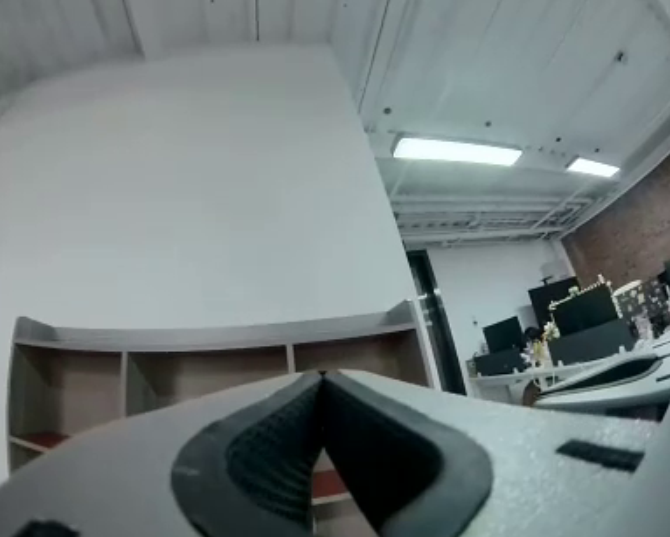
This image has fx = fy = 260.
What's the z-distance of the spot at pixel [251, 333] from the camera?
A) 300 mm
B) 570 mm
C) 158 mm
B
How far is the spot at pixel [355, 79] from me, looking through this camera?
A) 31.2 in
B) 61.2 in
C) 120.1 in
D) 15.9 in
B
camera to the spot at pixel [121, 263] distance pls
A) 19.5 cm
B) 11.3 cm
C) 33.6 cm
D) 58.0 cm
D
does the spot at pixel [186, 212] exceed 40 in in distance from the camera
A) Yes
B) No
B
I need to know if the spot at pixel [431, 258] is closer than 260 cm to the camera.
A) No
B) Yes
A
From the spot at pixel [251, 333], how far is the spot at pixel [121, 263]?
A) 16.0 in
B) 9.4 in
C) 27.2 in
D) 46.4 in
A
